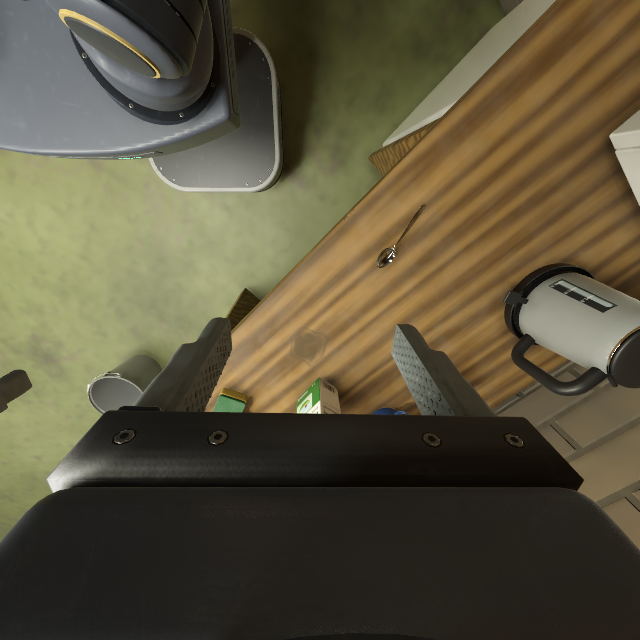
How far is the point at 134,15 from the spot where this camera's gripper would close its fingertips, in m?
0.258

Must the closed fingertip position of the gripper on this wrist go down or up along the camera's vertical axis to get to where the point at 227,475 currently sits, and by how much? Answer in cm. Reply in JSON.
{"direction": "down", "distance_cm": 2.2}

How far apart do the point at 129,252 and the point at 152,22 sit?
1469 mm

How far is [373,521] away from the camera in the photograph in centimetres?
5.1

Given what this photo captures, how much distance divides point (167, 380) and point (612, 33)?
76.3 cm

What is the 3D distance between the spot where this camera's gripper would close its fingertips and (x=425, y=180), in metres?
0.481

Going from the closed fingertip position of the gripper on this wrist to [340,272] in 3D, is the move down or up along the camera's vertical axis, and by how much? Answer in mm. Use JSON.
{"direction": "up", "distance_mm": 105}

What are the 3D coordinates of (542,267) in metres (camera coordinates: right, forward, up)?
(0.455, 0.592, 0.107)

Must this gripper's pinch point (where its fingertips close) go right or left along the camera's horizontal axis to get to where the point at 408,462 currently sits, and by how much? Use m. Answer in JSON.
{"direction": "right", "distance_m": 0.023}

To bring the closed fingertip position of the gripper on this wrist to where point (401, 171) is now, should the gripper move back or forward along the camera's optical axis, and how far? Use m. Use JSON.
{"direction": "forward", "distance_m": 0.349}

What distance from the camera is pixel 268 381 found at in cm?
68.9

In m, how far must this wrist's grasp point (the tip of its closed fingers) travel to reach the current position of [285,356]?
0.509

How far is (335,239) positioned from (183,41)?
1.180 ft

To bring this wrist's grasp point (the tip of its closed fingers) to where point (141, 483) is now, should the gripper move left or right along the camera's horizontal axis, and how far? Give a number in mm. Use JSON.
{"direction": "left", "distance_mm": 32}

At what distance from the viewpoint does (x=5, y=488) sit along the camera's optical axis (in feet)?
6.811

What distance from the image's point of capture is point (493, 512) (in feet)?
0.176

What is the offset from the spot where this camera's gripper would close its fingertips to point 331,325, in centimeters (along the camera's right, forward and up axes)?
(2.9, 47.0, -0.3)

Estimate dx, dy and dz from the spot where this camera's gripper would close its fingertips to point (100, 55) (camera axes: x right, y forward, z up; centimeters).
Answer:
(-21.1, 11.9, 26.7)

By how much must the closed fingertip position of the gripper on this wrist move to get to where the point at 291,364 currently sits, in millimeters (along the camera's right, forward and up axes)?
(-63, 508, -94)

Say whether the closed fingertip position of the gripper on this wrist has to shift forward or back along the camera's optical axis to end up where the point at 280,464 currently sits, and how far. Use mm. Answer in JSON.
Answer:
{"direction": "back", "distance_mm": 102}
